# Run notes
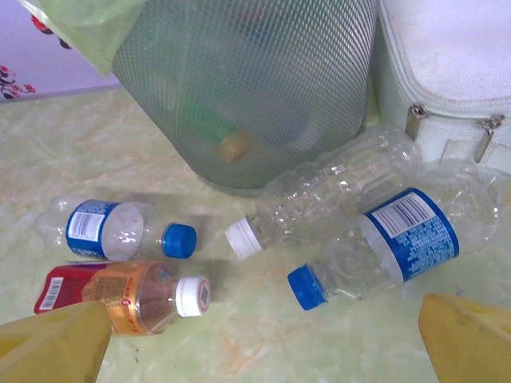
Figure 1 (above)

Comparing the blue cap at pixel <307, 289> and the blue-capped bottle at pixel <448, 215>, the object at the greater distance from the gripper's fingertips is the blue-capped bottle.
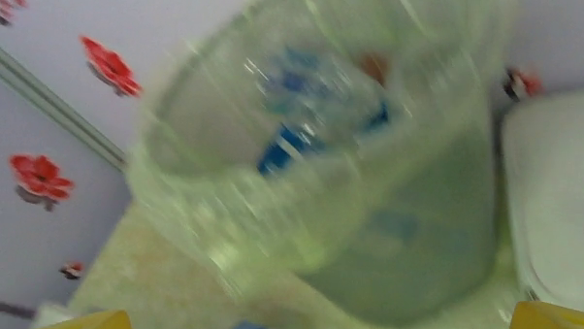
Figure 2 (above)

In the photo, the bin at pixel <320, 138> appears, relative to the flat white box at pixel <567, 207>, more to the left.
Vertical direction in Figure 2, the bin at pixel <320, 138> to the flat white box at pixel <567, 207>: down.
